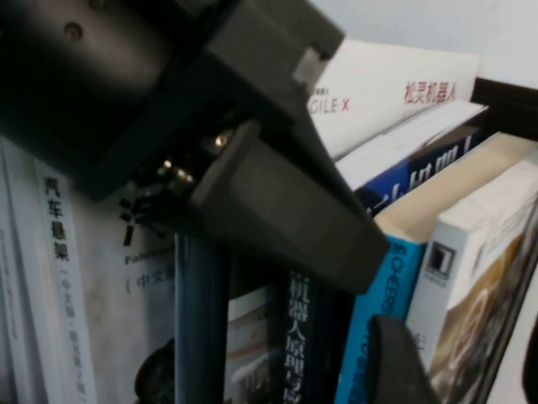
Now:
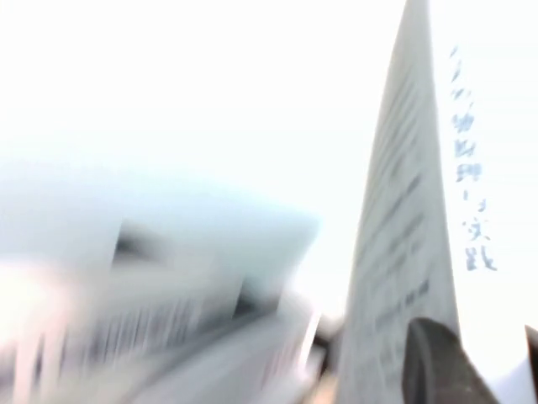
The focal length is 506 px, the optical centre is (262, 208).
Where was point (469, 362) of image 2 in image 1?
on the gripper
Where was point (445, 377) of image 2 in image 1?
on the gripper
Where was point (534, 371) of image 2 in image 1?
on the gripper
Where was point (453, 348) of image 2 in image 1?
on the gripper
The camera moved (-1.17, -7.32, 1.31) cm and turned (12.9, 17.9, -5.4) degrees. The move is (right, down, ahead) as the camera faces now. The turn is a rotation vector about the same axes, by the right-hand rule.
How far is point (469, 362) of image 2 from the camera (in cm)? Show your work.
Match in image 1: it moves with the camera, so can't triangulate
Estimated depth ≈ 9.0 cm
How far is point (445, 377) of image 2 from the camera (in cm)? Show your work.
Match in image 1: it moves with the camera, so can't triangulate
Estimated depth ≈ 8.4 cm
